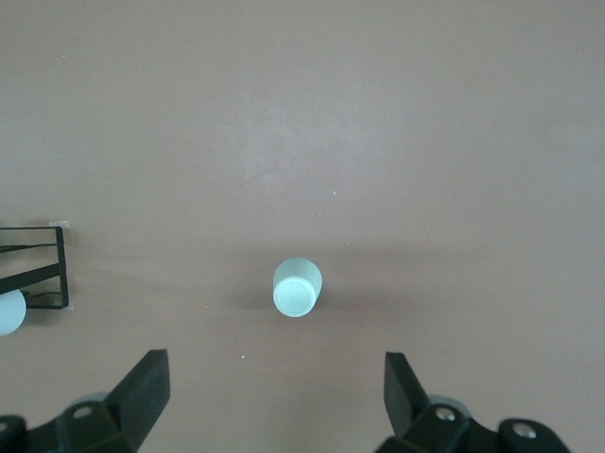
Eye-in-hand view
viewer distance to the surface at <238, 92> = 537 mm
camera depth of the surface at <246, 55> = 530 mm
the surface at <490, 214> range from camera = 545 mm
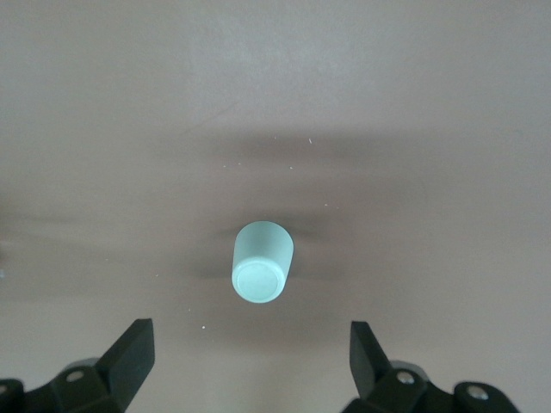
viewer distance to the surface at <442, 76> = 355 mm
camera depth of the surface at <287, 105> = 371 mm
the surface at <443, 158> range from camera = 384 mm
